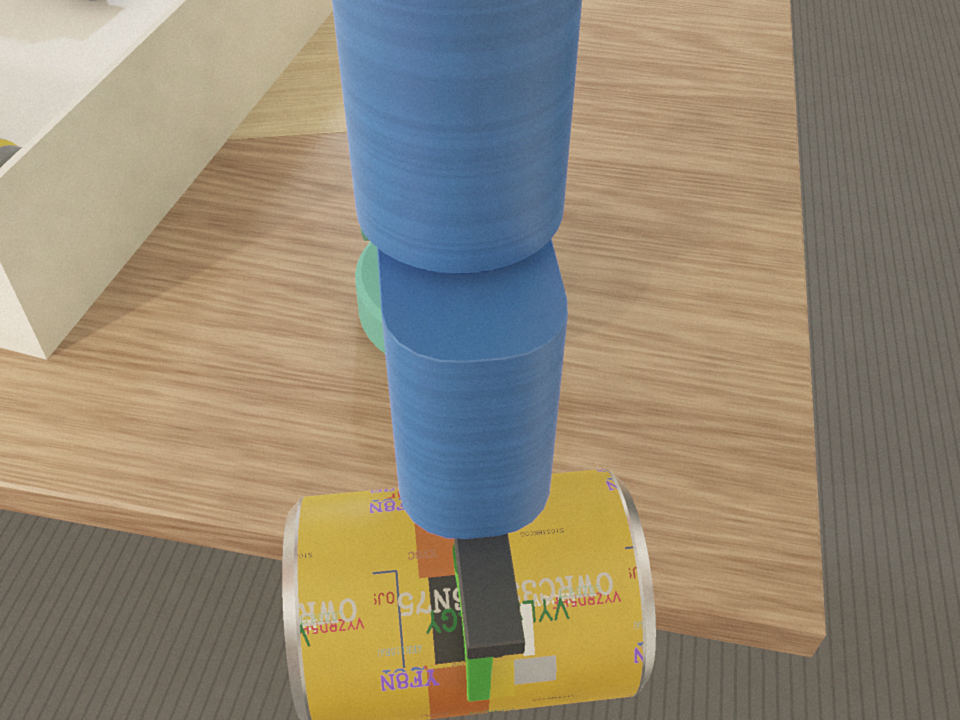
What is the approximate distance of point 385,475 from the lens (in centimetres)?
52.8

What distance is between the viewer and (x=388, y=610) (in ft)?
0.907

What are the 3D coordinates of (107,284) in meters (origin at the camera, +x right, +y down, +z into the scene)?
(-0.243, -0.049, 0.622)

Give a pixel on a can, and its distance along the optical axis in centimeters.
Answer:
[407, 616], 27.7 centimeters

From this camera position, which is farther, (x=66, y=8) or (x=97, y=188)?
(x=66, y=8)

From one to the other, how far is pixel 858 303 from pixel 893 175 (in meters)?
0.389

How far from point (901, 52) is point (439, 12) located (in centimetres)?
231.0

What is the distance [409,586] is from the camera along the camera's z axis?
0.279 meters

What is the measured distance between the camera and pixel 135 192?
0.628m

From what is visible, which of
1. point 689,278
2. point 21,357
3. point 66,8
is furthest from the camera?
point 66,8

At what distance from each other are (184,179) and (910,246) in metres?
1.420

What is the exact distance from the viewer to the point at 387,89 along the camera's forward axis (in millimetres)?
156

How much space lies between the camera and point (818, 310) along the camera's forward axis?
1592 millimetres

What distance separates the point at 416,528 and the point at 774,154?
549 millimetres

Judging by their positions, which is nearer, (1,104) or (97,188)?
(97,188)

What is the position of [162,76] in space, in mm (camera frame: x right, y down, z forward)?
(-209, -187, 627)

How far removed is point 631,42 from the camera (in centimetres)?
83.9

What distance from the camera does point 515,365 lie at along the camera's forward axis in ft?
0.567
